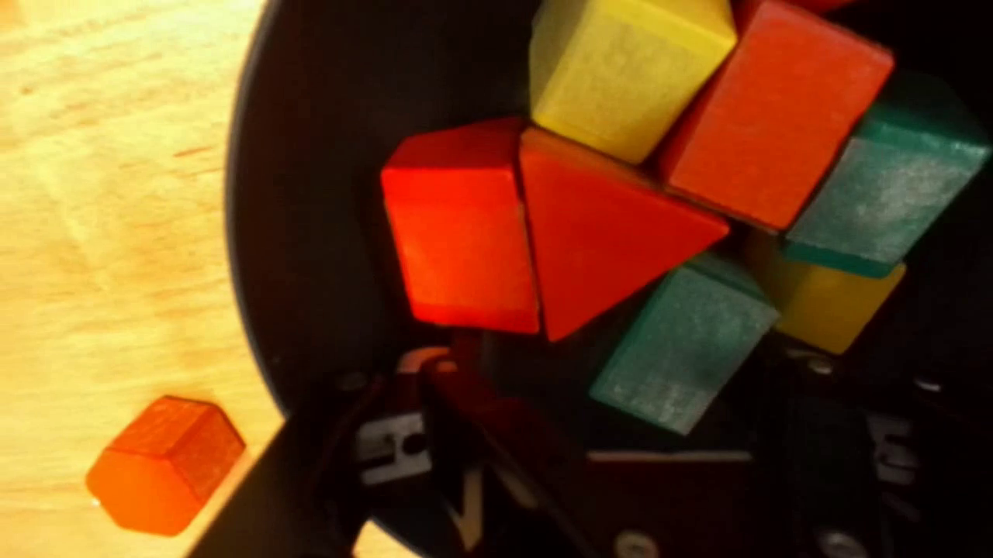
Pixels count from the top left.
1. How broad is the green block at <683, 349>?
a: 2.7 cm b: 11.2 cm c: 5.5 cm
a: 2.7 cm
2. Find the distance between the orange-red block at <783, 116> and the camera.
a: 16.1 cm b: 10.1 cm c: 6.3 cm d: 25.7 cm
b: 10.1 cm
3. Measure the green block at <683, 349> for me, longest side.
a: 4.2 cm b: 6.9 cm c: 2.6 cm
a: 4.2 cm
4. What's the camera's distance to the black bowl?
a: 10.5 cm b: 4.4 cm c: 2.8 cm d: 6.8 cm
a: 10.5 cm
5. I'd like the distance from the camera to the red triangular block at <604, 232>.
a: 28.5 cm b: 17.7 cm c: 11.0 cm d: 45.8 cm
c: 11.0 cm
